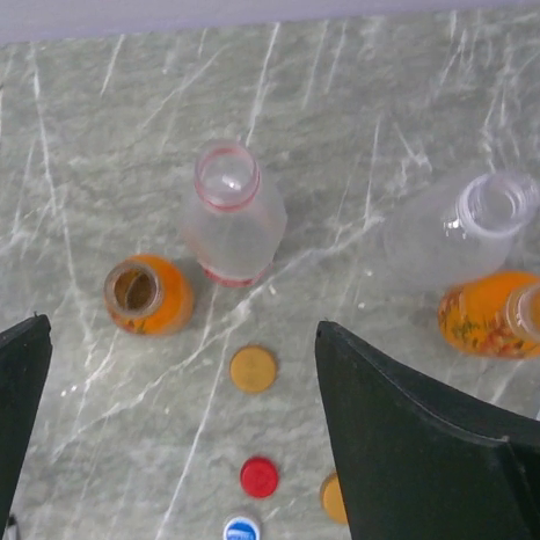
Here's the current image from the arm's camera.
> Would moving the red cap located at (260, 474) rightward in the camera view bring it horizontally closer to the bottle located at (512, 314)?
yes
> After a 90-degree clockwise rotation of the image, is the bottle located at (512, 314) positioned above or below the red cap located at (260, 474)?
below
